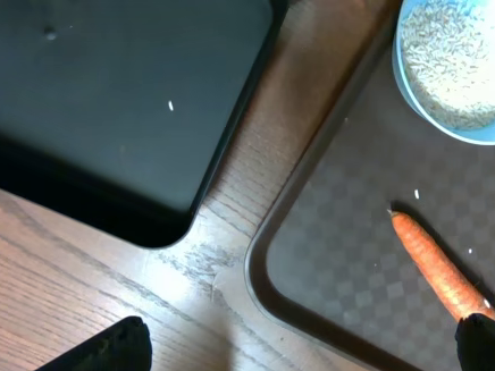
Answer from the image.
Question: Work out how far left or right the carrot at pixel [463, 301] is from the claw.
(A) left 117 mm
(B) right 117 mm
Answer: B

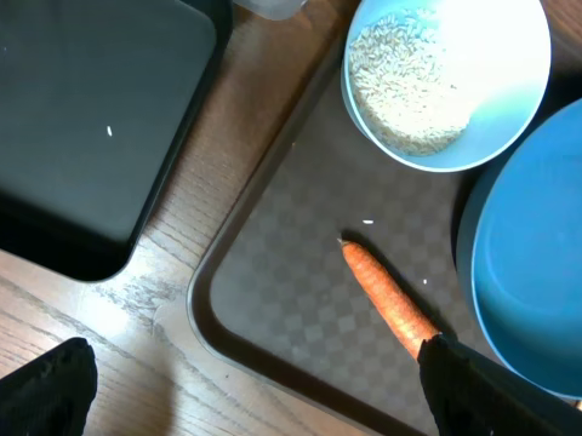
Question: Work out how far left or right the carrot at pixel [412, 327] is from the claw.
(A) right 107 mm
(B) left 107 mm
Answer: A

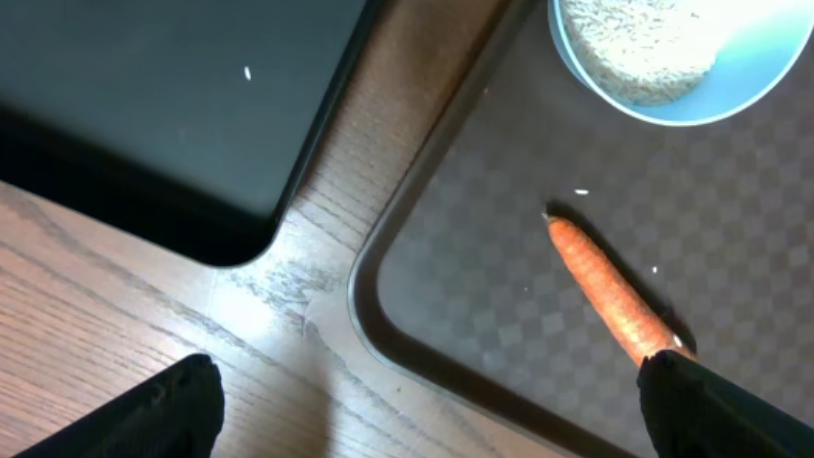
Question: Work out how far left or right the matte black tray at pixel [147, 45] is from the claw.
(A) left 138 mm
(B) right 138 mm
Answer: A

